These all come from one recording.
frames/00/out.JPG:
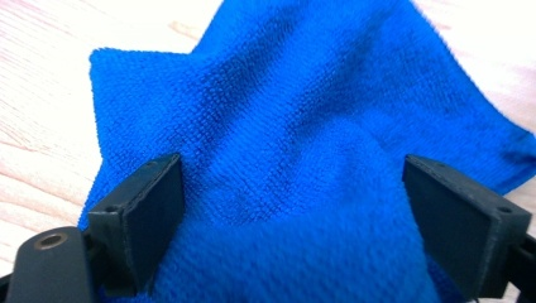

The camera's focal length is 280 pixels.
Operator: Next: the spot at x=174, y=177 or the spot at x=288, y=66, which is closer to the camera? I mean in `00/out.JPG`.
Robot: the spot at x=174, y=177
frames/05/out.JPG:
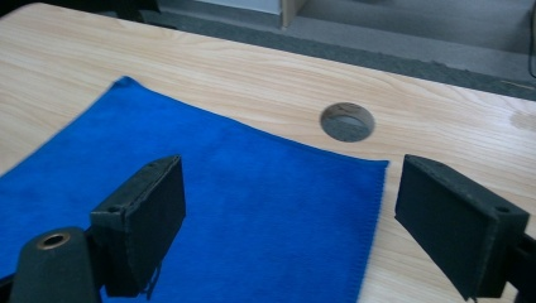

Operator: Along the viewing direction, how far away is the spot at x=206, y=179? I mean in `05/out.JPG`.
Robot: 8.9 inches
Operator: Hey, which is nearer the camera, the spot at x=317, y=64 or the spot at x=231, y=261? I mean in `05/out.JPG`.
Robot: the spot at x=231, y=261
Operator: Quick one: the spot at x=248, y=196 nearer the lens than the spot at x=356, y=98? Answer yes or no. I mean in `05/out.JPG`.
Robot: yes
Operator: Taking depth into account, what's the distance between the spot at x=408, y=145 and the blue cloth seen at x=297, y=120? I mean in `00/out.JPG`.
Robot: 1.7 inches
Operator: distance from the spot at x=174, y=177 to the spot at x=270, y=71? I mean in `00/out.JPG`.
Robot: 2.3 inches
